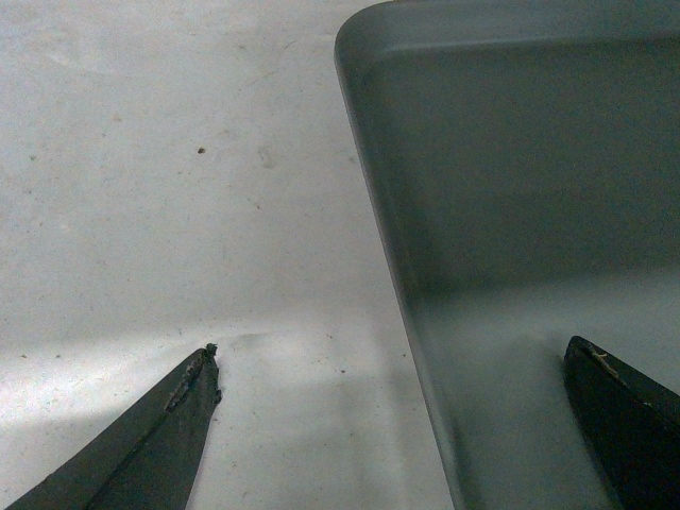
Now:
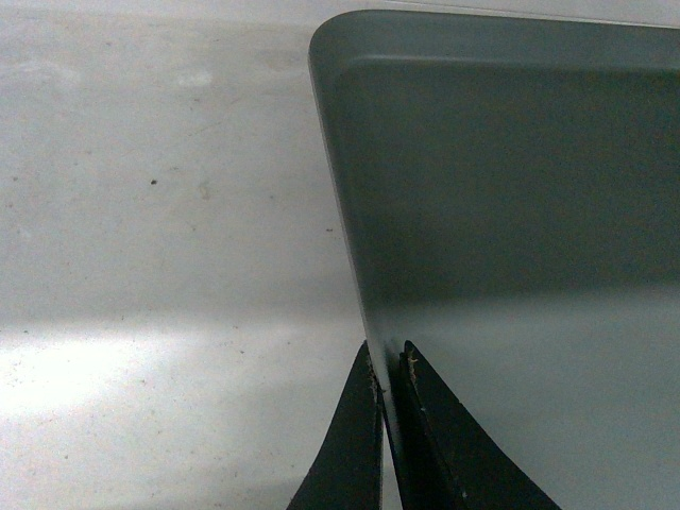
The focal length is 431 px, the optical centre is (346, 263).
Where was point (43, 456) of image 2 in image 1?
out of view
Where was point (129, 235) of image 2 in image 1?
[177, 220]
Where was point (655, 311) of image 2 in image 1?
out of view
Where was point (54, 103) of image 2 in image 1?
[73, 64]
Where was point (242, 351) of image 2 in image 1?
[344, 370]
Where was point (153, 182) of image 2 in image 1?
[200, 150]
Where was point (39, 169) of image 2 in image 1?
[61, 144]
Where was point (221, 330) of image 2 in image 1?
[311, 343]
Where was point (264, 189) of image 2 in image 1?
[340, 150]
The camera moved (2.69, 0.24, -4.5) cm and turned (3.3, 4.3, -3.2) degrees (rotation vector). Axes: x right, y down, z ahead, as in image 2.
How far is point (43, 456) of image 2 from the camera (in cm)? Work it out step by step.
Match in image 1: out of view, so can't triangulate
Estimated depth ~ 12.9 cm
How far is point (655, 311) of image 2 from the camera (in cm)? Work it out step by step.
Match in image 1: out of view, so can't triangulate
Estimated depth ~ 12.7 cm
